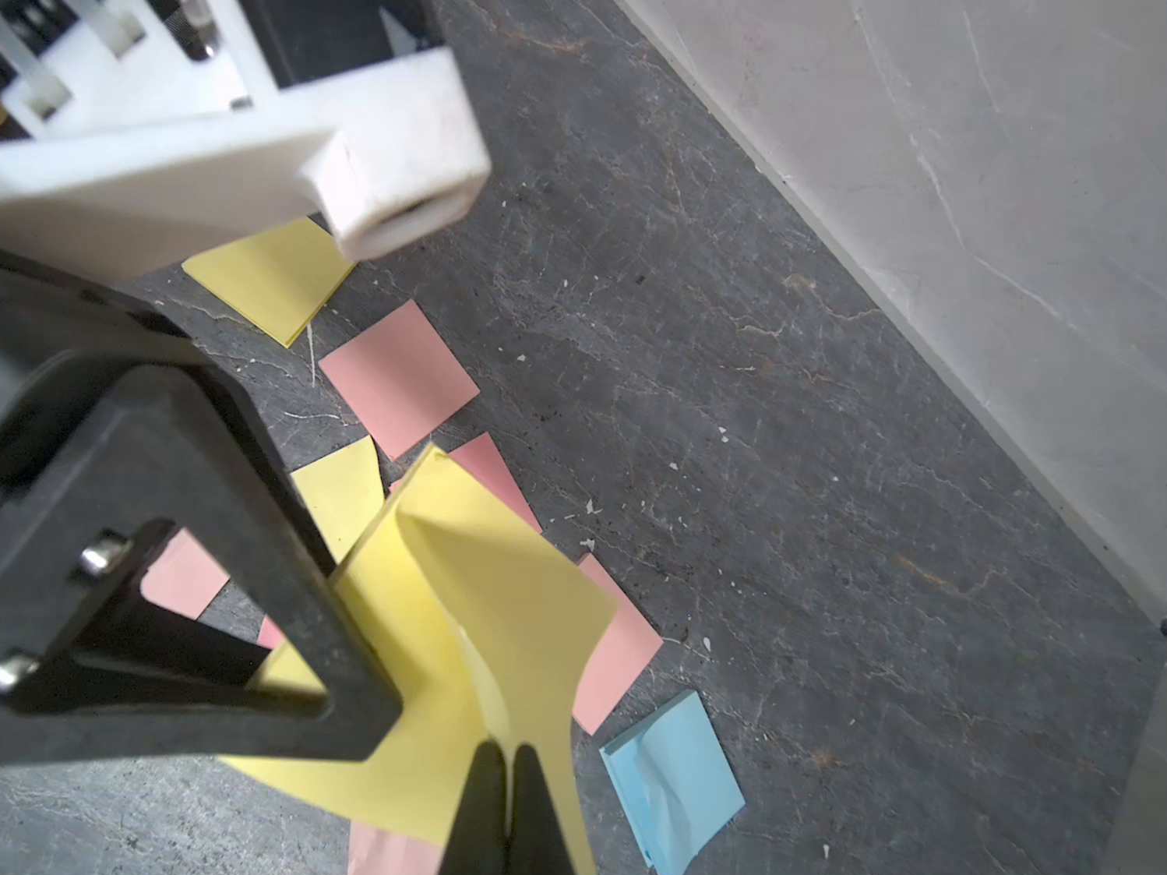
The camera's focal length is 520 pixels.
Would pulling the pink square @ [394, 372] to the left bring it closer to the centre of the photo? No
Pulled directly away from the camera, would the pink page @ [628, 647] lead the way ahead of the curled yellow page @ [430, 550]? Yes
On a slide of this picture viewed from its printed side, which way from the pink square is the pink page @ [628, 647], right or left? Right
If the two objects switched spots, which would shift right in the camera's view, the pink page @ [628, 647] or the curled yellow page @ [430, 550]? The curled yellow page
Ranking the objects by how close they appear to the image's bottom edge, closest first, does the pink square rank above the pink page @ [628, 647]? No
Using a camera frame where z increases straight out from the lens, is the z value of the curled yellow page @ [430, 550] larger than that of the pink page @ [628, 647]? No
